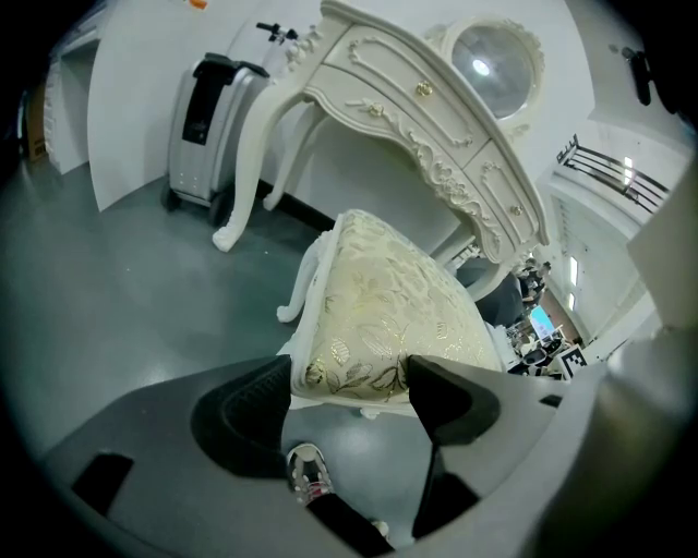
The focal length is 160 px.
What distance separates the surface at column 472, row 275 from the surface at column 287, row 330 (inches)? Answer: about 30.6 inches
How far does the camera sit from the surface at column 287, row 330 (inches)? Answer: about 20.7 inches
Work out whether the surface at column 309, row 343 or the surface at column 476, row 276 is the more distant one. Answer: the surface at column 476, row 276
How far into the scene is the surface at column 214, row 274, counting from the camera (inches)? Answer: about 19.0 inches
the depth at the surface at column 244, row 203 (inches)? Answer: about 17.7 inches
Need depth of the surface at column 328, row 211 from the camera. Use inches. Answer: about 33.5 inches
